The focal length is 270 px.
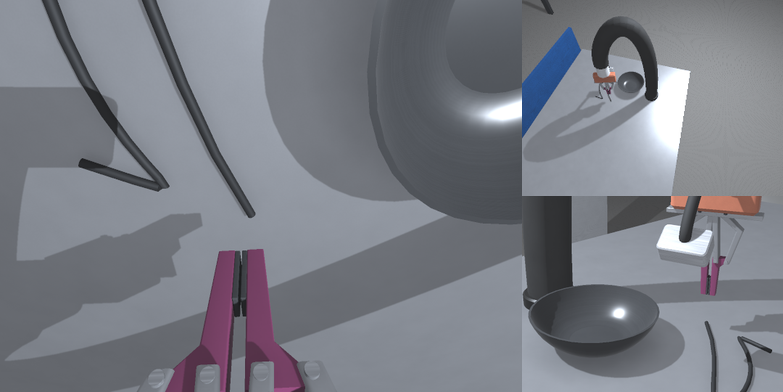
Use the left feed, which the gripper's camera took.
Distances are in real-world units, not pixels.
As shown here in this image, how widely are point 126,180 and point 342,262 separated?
0.176m

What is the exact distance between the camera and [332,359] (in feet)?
1.074

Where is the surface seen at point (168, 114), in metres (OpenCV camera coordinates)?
(-0.052, -0.046, 0.154)

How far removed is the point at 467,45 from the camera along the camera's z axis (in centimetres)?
13.2

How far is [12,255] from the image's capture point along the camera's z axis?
0.718ft

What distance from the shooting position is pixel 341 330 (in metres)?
0.289

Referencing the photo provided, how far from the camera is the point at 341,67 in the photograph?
0.141 meters

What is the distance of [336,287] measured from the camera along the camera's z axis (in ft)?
0.808

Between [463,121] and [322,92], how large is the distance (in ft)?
0.262

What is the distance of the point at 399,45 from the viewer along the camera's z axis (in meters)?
0.120

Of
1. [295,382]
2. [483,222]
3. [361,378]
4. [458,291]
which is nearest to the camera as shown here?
[295,382]

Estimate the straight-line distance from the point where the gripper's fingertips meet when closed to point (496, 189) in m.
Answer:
0.139

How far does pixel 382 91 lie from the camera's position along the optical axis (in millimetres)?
115

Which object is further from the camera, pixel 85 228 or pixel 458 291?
pixel 458 291

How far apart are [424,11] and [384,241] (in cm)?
15.1

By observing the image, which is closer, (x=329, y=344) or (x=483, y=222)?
(x=483, y=222)

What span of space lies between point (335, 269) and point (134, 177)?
0.569ft

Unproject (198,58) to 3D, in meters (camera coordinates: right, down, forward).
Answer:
(-0.032, -0.070, 0.137)

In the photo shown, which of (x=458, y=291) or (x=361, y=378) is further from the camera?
(x=361, y=378)

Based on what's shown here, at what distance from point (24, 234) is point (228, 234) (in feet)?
0.507

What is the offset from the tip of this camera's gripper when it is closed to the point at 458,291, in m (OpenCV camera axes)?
(0.193, 0.058, 0.121)

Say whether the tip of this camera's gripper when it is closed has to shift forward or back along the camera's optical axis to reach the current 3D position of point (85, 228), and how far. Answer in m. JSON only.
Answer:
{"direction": "forward", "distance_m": 0.072}

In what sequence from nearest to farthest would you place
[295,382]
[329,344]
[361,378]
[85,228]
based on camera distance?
[295,382] → [85,228] → [329,344] → [361,378]

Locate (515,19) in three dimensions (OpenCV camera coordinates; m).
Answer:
(0.118, -0.082, 0.126)

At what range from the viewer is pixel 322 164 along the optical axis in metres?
0.174

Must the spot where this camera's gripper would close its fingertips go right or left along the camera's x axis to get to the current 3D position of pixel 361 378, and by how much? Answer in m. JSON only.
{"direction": "right", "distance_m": 0.143}

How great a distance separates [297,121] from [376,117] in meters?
0.059
